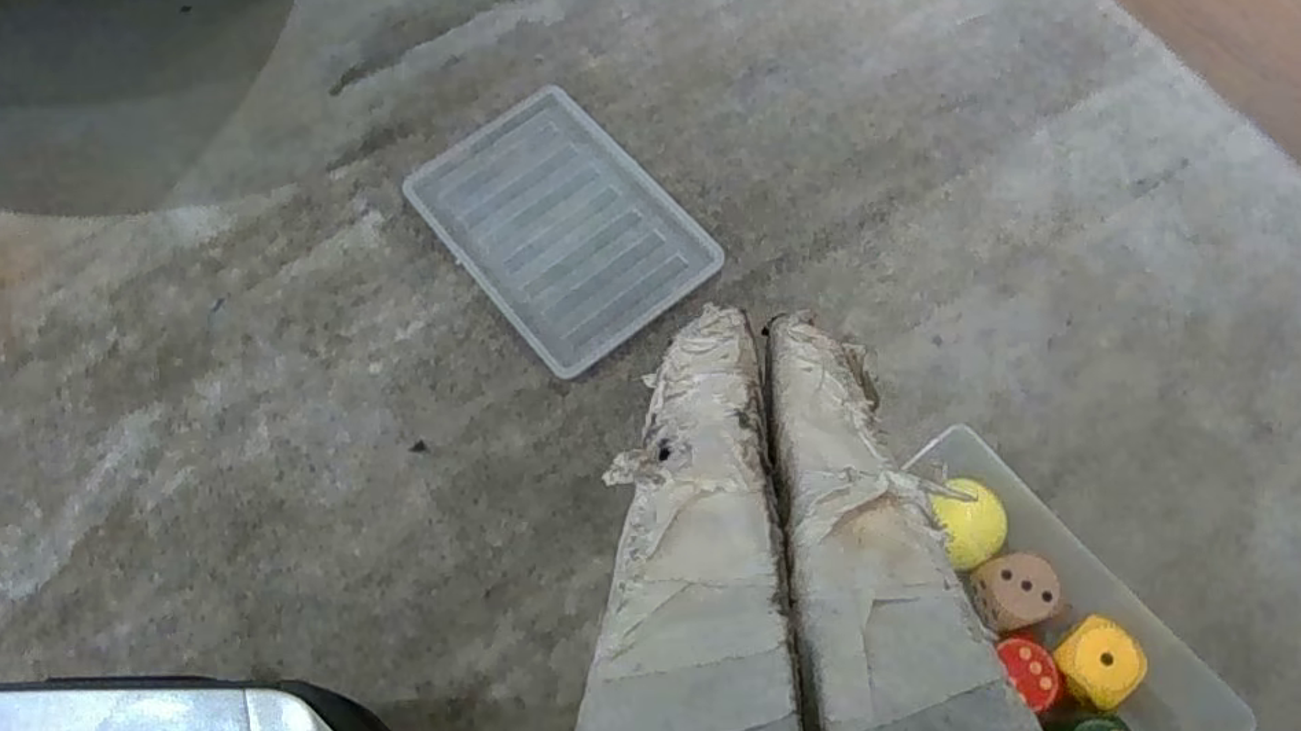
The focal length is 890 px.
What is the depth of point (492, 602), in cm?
68.5
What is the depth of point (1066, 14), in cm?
87.7
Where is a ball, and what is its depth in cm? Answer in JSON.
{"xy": [970, 521], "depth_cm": 62.1}
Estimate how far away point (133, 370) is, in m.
0.789
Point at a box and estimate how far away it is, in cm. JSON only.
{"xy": [1184, 708], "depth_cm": 58.1}
